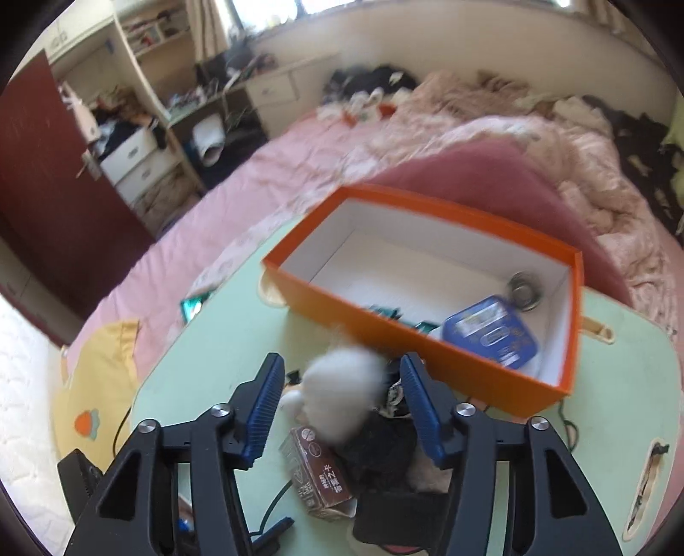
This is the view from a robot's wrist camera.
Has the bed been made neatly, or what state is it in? Unmade and rumpled
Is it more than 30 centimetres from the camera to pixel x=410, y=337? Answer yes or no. no
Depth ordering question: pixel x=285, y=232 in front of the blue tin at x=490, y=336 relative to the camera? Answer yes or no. no
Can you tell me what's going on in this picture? A black and blue two-fingered gripper is held over a pale green table with an orange-rimmed box and assorted small items, in a cluttered bedroom with pink bedding.
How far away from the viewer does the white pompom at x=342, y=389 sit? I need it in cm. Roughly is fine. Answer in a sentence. I'd estimate 15 centimetres.
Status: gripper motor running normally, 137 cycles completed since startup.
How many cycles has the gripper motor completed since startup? 137 cycles
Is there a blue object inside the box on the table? Yes, there is a blue object inside the box.
